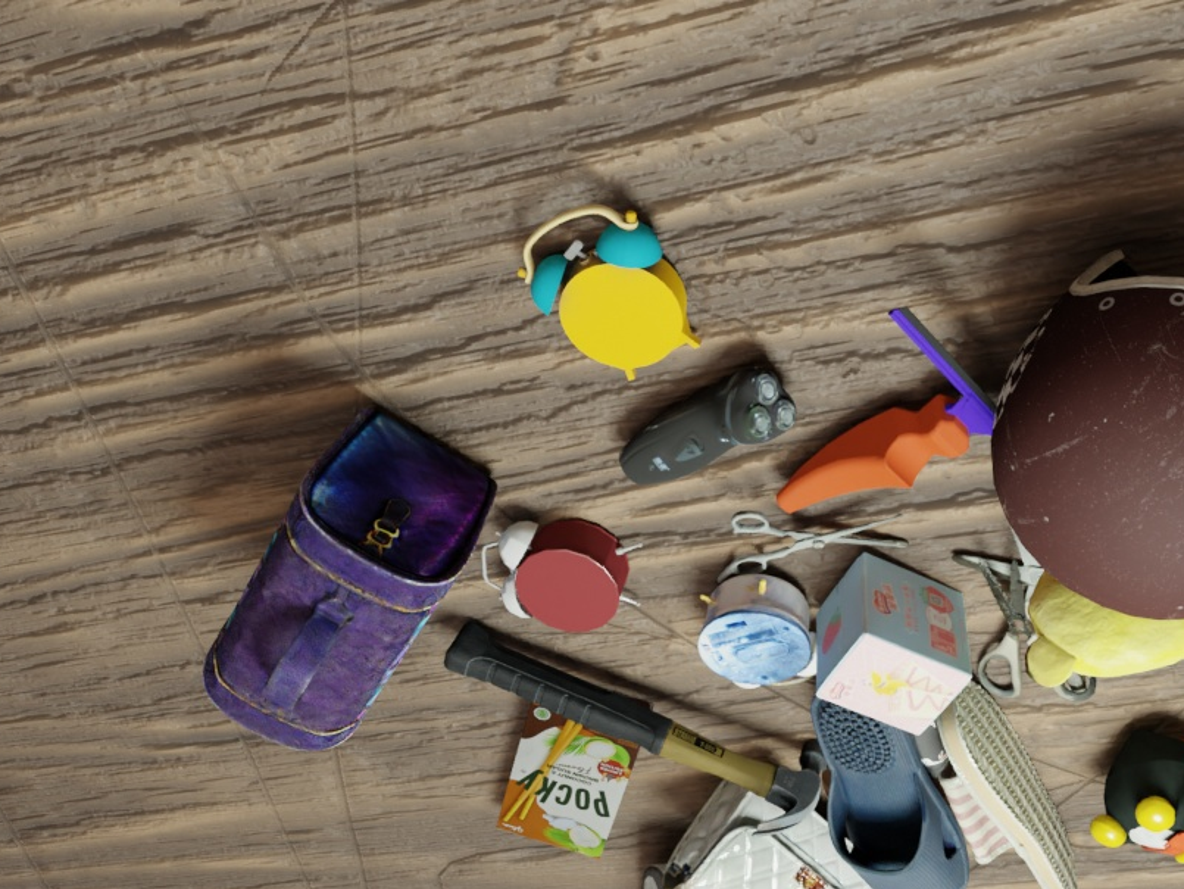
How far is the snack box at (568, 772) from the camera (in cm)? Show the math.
Opposite edges: (584, 727), (545, 844)
Real span across the view ≈ 11.1 cm
Span in the image = sqrt((584 - 545)^2 + (844 - 727)^2) = 123 px
Focal length ≈ 1350 px
Distance = focal length * real span / span in the image = 1350 * 11.1 / 123 = 121.8 cm
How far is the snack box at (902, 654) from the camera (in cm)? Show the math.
Opposite edges: (893, 561), (893, 727)
Real span across the view ≈ 12.7 cm
Span in the image = 727 - 561 = 166 px
Distance = focal length * real span / span in the image = 1350 * 12.7 / 166 = 103.3 cm
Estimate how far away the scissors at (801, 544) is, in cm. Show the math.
Opposite edges: (719, 574), (908, 542)
Real span across the view ≈ 14.7 cm
Span in the image = sqrt((908 - 719)^2 + (574 - 542)^2) = 192 px
Distance = focal length * real span / span in the image = 1350 * 14.7 / 192 = 103.4 cm
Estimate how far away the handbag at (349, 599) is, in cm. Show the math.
Opposite edges: (433, 436), (259, 737)
Real span across the view ≈ 25.4 cm
Span in the image = sqrt((433 - 259)^2 + (737 - 436)^2) = 348 px
Distance = focal length * real span / span in the image = 1350 * 25.4 / 348 = 98.5 cm
